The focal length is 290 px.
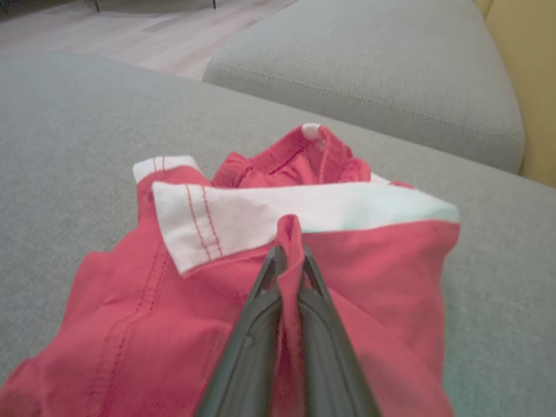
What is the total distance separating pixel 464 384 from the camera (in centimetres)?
12.1

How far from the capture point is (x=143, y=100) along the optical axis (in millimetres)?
302

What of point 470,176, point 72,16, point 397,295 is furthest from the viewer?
point 72,16

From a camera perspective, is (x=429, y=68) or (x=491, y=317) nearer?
(x=491, y=317)

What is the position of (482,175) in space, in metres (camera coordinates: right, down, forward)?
(0.188, -0.030, 0.257)

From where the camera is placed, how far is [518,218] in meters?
0.210

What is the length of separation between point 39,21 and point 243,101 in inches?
82.69

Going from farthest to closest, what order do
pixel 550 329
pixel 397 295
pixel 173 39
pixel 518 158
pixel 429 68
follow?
pixel 173 39, pixel 429 68, pixel 518 158, pixel 550 329, pixel 397 295

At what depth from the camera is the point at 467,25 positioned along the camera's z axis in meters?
0.715

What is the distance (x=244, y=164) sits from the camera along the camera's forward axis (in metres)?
0.186

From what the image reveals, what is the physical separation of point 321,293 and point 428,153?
0.848 ft

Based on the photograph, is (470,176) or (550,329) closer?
(550,329)

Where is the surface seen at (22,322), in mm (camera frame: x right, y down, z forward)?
(-126, 56, 136)

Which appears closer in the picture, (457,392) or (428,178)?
(457,392)

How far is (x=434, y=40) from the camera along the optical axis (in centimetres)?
56.0

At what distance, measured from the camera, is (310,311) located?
70mm

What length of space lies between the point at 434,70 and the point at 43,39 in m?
1.848

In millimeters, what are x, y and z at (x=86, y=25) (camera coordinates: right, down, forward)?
(-1057, -1013, 1642)

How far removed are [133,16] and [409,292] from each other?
2250mm

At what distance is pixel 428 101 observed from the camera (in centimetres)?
42.6

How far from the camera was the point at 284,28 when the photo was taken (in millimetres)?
562

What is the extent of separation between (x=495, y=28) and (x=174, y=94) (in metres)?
1.044

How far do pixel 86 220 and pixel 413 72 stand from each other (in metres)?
0.486
